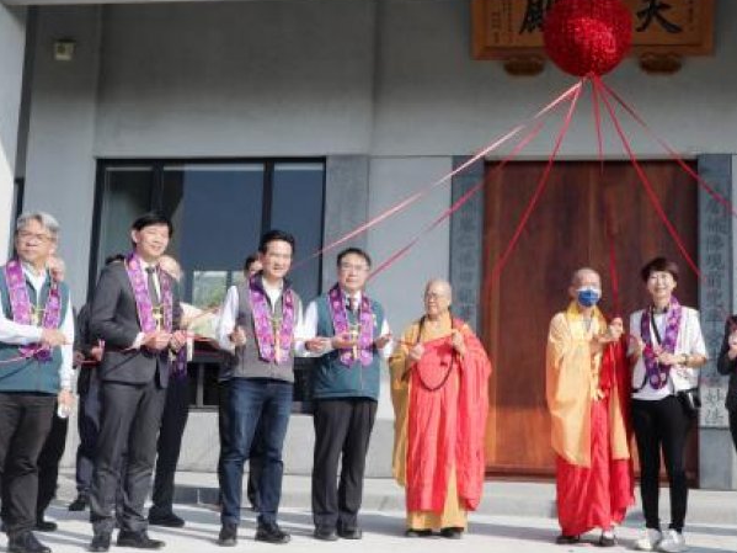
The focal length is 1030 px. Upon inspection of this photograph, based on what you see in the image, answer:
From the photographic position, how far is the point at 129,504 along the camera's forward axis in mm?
4888

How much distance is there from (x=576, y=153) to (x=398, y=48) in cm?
165

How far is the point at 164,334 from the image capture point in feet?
15.9

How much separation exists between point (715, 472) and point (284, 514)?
3.03 meters

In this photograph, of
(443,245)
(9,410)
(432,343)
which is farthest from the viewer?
(443,245)

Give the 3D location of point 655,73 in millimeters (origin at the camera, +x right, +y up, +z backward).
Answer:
(2149, 1524, -7556)

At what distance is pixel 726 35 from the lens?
7465 millimetres

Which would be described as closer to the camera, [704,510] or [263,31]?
[704,510]

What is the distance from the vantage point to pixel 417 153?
25.9ft

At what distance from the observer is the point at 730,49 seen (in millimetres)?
7452

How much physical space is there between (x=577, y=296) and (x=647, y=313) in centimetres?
38

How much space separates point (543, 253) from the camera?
25.1 feet

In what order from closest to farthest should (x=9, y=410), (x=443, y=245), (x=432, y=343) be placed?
(x=9, y=410) → (x=432, y=343) → (x=443, y=245)

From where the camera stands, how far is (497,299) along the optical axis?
768cm

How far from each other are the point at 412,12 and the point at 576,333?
3.65 m

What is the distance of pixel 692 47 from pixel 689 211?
1204 millimetres

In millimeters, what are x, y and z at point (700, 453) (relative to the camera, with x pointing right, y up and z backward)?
(2342, -1252, -7107)

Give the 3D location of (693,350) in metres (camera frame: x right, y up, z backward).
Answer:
(1.67, -0.38, -5.18)

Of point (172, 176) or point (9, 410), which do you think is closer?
point (9, 410)

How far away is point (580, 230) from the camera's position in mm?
7579

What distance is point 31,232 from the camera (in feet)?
15.2

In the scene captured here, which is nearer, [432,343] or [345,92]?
[432,343]

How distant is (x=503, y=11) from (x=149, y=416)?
433 centimetres
